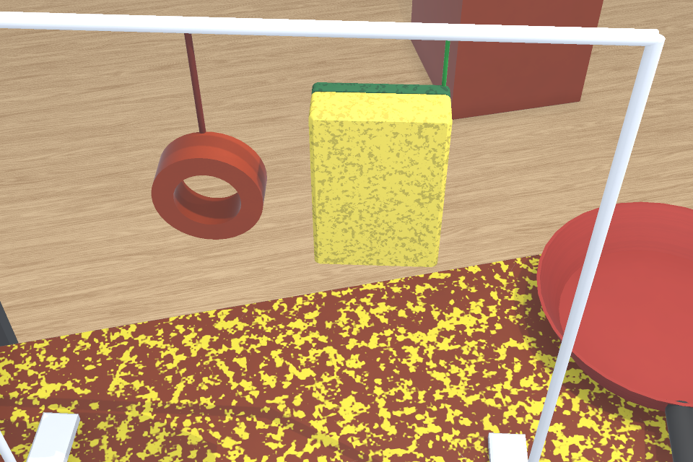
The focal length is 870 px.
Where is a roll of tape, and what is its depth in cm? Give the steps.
Location: (216, 163)
Edge pixels: (154, 176), (264, 194)
Apparent size = √((264 − 154)² + (194 − 176)²) = 111 px
Physical size ≈ 5.1 cm
Distance = focal length × physical size ÷ apparent size = 870 × 5.1 ÷ 111 = 40.0 cm
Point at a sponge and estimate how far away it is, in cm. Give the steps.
Location: (378, 172)
Edge pixels: (310, 173), (446, 176)
Apparent size = √((446 − 310)² + (176 − 173)²) = 136 px
Physical size ≈ 6.0 cm
Distance = focal length × physical size ÷ apparent size = 870 × 6.0 ÷ 136 = 38.4 cm
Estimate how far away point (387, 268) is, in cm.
201.1
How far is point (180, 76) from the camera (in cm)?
254.5
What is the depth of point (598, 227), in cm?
43.4
